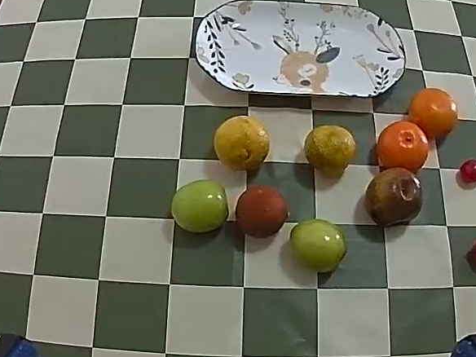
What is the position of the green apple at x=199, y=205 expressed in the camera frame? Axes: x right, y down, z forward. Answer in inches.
(-1.7, 0.6, 20.5)
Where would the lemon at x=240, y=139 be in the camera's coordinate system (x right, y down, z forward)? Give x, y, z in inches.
(-0.1, -2.2, 21.2)
